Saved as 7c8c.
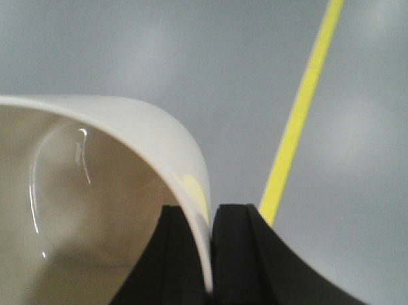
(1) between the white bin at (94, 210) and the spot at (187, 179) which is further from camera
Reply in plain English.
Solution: Of the white bin at (94, 210) and the spot at (187, 179), the one with the larger depth is the white bin at (94, 210).
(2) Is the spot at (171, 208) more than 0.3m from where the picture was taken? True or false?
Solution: False.
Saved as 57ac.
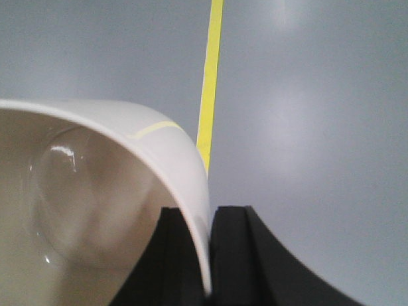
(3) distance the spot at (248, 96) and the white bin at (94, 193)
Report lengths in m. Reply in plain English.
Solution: The vector from the spot at (248, 96) to the white bin at (94, 193) has a length of 1.196m.
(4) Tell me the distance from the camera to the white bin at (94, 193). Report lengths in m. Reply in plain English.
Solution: From the viewpoint of this photo, the white bin at (94, 193) is 0.180m away.
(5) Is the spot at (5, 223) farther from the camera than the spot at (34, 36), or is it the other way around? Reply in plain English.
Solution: In terms of distance to the camera, between the spot at (5, 223) and the spot at (34, 36) the larger belongs to the spot at (34, 36).
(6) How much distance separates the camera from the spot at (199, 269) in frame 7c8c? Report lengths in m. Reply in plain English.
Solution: Measured from the camera, the spot at (199, 269) in frame 7c8c is 0.085m away.
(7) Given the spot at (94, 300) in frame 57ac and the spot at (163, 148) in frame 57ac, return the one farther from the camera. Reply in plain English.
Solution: Of the spot at (94, 300) in frame 57ac and the spot at (163, 148) in frame 57ac, the one farther from the camera is the spot at (94, 300) in frame 57ac.
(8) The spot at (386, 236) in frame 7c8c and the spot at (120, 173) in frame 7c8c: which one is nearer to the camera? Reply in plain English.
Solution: Of the spot at (386, 236) in frame 7c8c and the spot at (120, 173) in frame 7c8c, nearest the camera position is the spot at (120, 173) in frame 7c8c.
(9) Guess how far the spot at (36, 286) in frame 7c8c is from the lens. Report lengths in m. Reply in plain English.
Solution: In camera coordinates, the spot at (36, 286) in frame 7c8c has a depth of 0.175m.
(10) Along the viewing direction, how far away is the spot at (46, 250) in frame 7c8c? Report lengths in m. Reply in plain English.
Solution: From the lens, the spot at (46, 250) in frame 7c8c is about 0.190m away.
